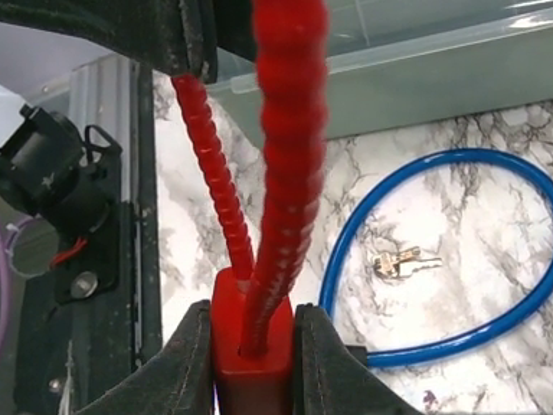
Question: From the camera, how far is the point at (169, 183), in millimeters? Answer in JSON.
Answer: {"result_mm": 617}

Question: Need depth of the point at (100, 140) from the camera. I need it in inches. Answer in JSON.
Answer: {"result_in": 27.3}

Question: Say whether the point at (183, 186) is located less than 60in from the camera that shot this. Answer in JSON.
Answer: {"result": true}

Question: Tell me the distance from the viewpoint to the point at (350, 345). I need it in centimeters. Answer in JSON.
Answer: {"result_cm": 41.8}

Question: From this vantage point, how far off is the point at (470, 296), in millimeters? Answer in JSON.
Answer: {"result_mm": 425}

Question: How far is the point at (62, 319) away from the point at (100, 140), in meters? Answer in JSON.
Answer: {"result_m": 0.237}

